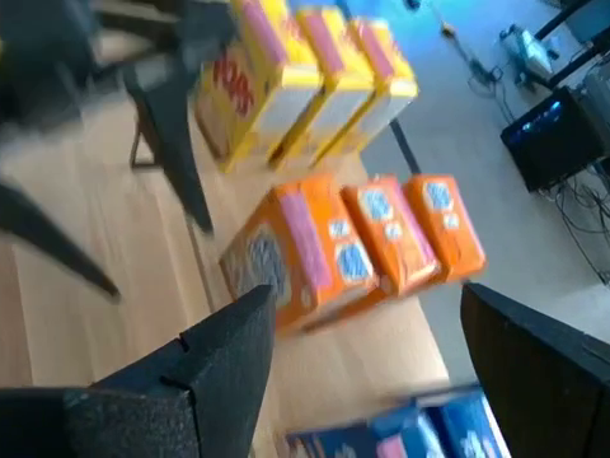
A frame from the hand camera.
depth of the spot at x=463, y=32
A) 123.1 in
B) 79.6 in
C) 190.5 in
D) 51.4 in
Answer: A)
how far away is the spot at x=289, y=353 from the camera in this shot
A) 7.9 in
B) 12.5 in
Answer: B)
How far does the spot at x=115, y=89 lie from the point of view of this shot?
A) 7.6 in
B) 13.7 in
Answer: A)
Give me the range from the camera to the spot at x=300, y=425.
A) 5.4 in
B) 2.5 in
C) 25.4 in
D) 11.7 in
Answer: D)
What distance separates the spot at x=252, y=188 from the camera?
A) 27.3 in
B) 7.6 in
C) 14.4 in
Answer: C)
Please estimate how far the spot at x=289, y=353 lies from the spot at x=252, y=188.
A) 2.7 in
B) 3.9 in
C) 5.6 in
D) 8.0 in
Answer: C)
